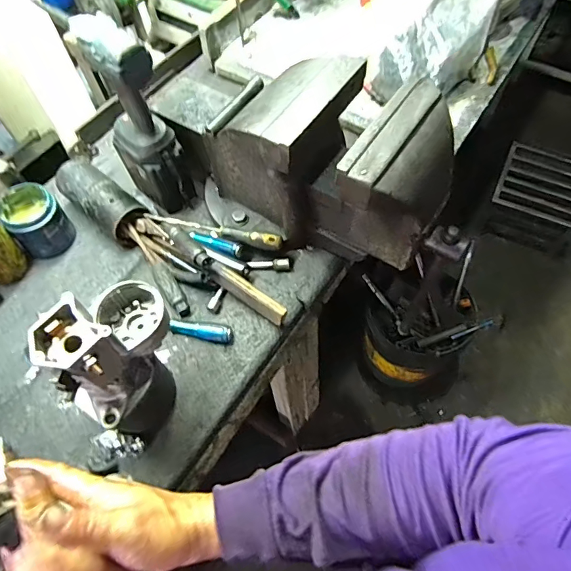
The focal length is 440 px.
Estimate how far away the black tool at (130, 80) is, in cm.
71.2
